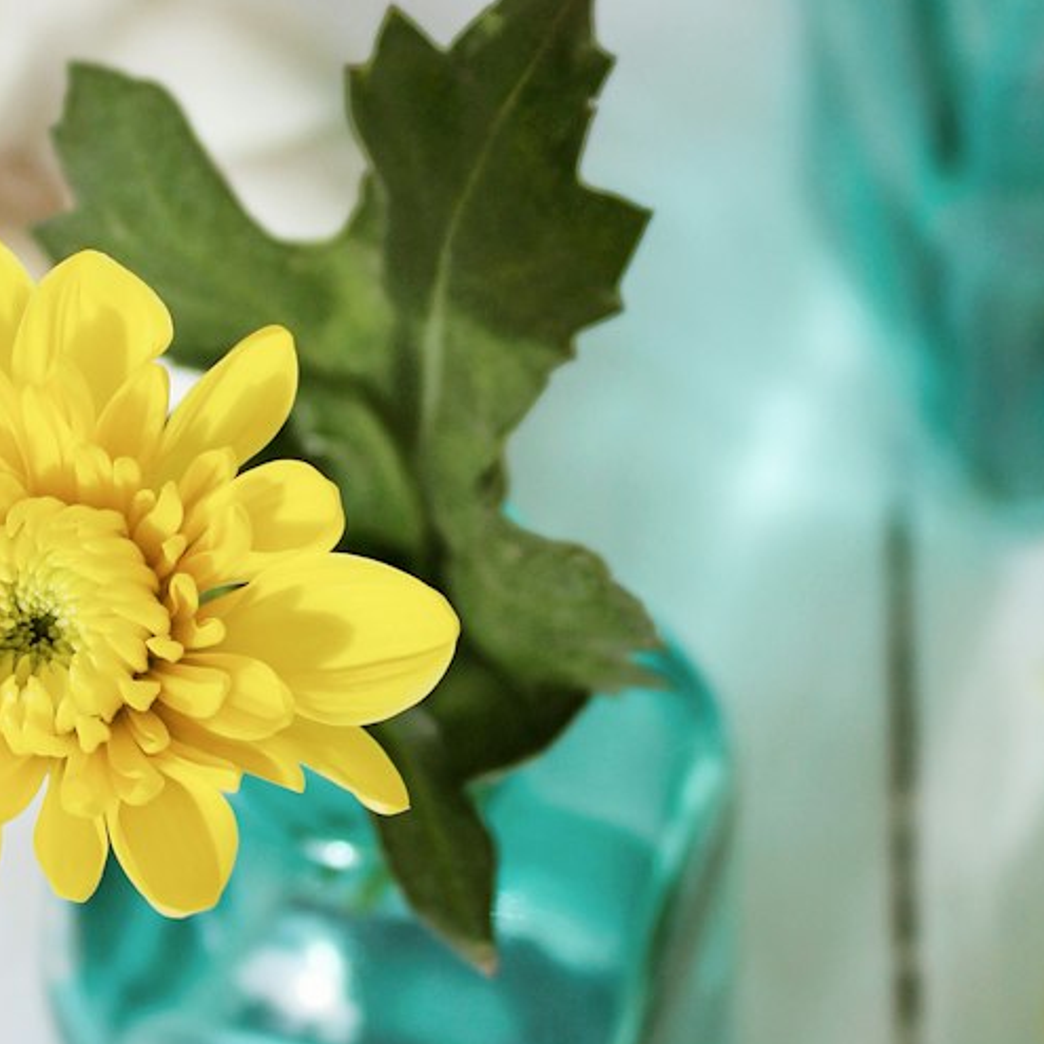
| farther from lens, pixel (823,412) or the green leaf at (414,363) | pixel (823,412) |
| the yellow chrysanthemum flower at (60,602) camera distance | 0.377 meters |
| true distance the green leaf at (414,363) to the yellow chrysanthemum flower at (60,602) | 0.054 meters |
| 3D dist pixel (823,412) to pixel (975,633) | 0.031 meters |
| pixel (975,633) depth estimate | 0.574 meters |
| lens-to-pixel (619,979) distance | 0.502 meters |
